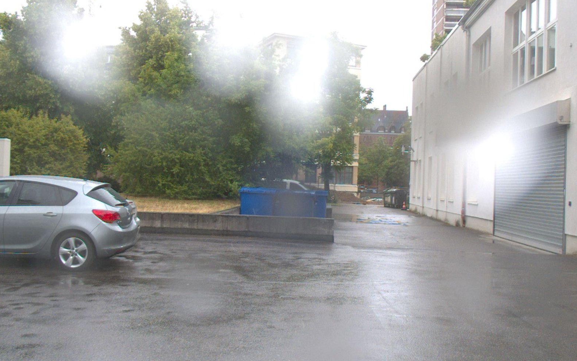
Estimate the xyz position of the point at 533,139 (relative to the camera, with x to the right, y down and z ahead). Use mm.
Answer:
(7302, -1158, 17780)

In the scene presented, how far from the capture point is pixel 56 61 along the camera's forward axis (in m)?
36.8

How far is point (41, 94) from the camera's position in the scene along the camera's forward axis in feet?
117

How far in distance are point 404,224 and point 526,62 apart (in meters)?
9.83

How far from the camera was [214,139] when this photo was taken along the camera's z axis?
77.3 feet

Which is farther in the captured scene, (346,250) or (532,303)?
(346,250)

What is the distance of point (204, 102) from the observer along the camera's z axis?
2678 cm

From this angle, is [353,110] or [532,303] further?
[353,110]

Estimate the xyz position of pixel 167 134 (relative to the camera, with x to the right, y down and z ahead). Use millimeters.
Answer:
(-4746, -1727, 23212)

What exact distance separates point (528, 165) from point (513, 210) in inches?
78.8

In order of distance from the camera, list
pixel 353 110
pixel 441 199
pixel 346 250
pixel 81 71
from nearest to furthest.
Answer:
pixel 346 250
pixel 441 199
pixel 81 71
pixel 353 110

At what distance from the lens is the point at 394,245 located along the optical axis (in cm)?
1546

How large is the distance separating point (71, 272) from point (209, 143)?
1408 cm

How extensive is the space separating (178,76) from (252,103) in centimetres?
339

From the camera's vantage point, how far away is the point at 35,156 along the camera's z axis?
2289cm

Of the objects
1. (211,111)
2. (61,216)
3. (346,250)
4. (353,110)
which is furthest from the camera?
(353,110)

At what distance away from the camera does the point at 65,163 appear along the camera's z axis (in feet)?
78.8

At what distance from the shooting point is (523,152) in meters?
18.6

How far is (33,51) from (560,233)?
32.1 m

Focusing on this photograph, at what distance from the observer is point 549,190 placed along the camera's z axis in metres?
16.5

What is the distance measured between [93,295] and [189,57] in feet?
60.1

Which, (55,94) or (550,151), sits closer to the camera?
(550,151)

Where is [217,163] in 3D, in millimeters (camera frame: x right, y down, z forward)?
(-2878, -648, 23984)
